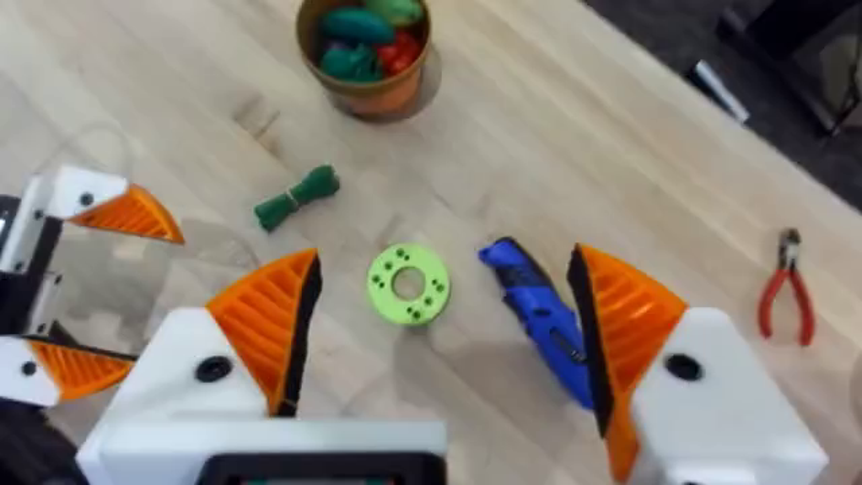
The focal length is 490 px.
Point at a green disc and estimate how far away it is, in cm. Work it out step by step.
Pixel: (406, 311)
Opposite edges: (368, 284), (449, 284)
Apparent span = 449 - 368 = 81 px
Real span: about 8.6 cm
Distance from the camera = focal length * real span / apparent span = 490 * 8.6 / 81 = 52.0 cm
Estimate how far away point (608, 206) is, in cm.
57.4
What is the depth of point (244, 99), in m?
0.587
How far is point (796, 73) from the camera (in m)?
1.319
